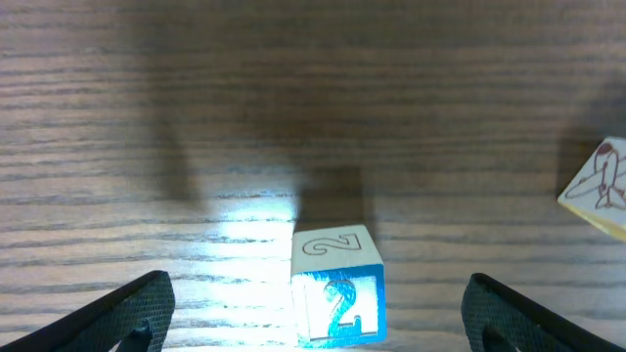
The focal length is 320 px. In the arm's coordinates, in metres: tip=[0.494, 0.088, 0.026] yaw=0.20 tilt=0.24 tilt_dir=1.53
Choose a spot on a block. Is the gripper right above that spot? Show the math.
Block: at (337, 274)
Spot straight below the gripper: (311, 284)
Offset right in the image ≈ 0.009 m
Offset up in the image ≈ 0.003 m
Image right, in the arm's axes = (cos(yaw), sin(yaw)) = (cos(0.20), sin(0.20)) = (0.980, 0.199)
Image up, in the arm's axes = (-sin(yaw), cos(yaw)) = (-0.199, 0.980)
Move = offset right * image right + offset up * image up = 0.009 * (0.980, 0.199) + 0.003 * (-0.199, 0.980) = (0.008, 0.005) m
Goal = tip + move = (0.494, 0.088) + (0.008, 0.005) = (0.502, 0.093) m
Length of the move = sqrt(0.008^2 + 0.005^2) = 0.009 m
Lined up (within 0.02 m)? 0.009 < 0.02, so yes
